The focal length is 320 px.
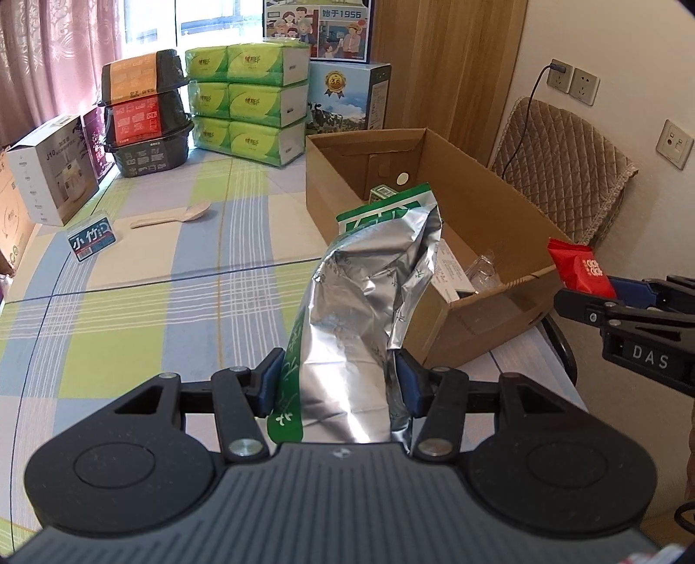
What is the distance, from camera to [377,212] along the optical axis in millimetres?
180

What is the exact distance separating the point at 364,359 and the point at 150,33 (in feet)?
5.918

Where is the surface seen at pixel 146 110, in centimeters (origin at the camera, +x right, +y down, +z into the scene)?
(-38.0, -32.3, 48.8)

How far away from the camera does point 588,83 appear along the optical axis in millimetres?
529

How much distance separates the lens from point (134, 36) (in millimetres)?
978

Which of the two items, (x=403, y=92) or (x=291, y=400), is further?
(x=403, y=92)

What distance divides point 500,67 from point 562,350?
831 mm

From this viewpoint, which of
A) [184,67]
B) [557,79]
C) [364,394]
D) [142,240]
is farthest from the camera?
[557,79]

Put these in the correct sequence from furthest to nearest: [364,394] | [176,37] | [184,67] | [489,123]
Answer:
[176,37], [489,123], [184,67], [364,394]

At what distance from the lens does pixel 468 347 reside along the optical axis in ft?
0.978

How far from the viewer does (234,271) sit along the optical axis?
0.414m

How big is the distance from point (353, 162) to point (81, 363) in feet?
1.571

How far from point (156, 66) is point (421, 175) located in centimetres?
54.6

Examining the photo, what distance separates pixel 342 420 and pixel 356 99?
2.014 ft

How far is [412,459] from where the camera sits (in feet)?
0.188

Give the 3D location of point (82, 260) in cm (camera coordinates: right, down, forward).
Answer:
(-41.0, -2.5, 39.2)

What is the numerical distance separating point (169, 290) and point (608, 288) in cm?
46.1

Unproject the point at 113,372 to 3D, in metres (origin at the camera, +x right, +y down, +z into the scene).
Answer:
(-0.257, 0.109, 0.288)

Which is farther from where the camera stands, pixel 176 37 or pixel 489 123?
pixel 176 37

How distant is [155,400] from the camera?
0.080 metres

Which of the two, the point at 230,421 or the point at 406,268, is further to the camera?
the point at 406,268

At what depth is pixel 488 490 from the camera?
4.5cm

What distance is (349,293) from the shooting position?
0.142m
